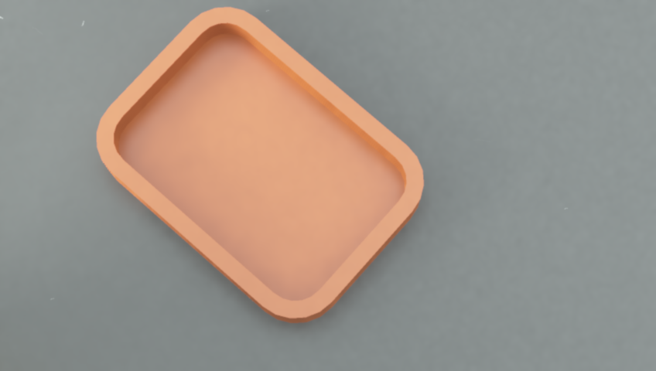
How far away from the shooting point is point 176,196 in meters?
0.567

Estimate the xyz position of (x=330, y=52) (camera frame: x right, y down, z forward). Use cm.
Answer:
(0.1, -5.7, 58.4)

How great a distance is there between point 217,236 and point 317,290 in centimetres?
4.7

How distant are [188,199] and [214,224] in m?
0.015

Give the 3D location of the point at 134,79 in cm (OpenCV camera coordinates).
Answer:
(-8.0, -4.4, 56.5)

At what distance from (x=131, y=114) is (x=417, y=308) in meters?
0.144

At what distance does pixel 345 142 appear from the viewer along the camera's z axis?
0.572 meters

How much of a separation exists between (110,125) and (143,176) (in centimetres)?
2.6

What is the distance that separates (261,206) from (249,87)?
52mm

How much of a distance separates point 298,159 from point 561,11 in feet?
0.430

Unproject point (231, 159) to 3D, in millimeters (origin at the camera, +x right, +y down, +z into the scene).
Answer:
(-40, -11, 571)

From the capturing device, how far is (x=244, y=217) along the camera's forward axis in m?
0.565

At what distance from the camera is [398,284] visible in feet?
1.843

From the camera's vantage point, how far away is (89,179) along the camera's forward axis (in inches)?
22.54

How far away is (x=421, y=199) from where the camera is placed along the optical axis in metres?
0.570

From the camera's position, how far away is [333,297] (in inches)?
21.43

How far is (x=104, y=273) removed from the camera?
1.849 ft

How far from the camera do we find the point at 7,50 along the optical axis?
1.920 ft
